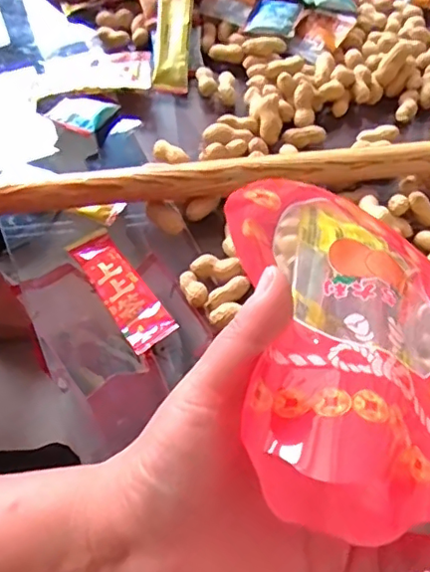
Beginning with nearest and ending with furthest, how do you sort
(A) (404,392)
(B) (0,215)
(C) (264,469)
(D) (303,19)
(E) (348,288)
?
(C) (264,469)
(A) (404,392)
(E) (348,288)
(B) (0,215)
(D) (303,19)

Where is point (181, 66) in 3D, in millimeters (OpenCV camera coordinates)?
(-29, -195, 522)

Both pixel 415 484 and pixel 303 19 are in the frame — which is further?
pixel 303 19

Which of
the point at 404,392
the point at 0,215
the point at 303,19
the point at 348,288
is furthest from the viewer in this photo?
the point at 303,19

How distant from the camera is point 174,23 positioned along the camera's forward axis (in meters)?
0.524

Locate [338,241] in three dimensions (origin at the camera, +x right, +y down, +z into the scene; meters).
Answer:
(0.063, -0.022, 0.289)

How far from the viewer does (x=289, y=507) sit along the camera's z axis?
0.665 ft

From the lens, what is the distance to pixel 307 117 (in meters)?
0.490

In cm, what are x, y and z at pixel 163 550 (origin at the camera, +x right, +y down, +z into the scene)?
(-1.9, 10.0, 20.9)

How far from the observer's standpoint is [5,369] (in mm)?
914

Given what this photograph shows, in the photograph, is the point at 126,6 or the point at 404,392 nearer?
the point at 404,392

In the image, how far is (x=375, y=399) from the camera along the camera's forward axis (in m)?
0.209

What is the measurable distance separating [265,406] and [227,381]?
18 millimetres

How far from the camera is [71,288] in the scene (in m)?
0.799

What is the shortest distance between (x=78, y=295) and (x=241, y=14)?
1.437 feet

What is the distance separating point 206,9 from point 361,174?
24.6 cm

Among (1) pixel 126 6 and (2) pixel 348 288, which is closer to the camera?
(2) pixel 348 288

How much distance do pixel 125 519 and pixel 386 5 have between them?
545 mm

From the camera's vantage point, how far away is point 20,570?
0.215 meters

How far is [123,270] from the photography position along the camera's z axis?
0.413 m

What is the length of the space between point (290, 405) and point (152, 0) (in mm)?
461

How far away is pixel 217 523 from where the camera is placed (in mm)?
216

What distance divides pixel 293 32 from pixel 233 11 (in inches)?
2.44
